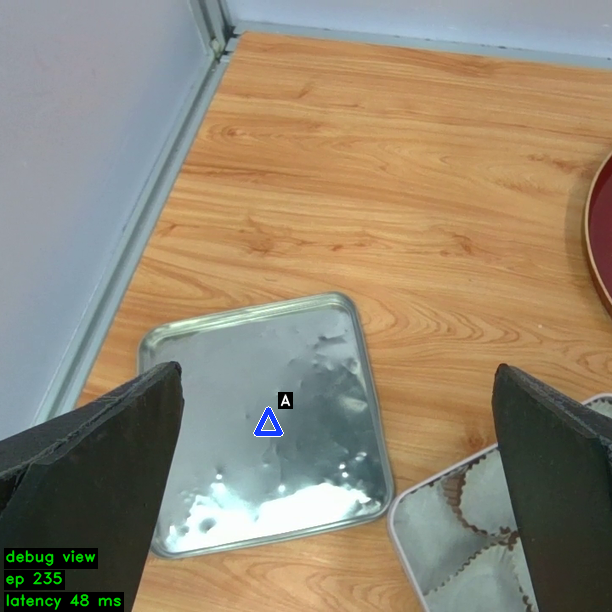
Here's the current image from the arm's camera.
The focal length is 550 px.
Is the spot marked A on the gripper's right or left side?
left
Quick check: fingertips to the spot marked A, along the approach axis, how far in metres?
0.131m
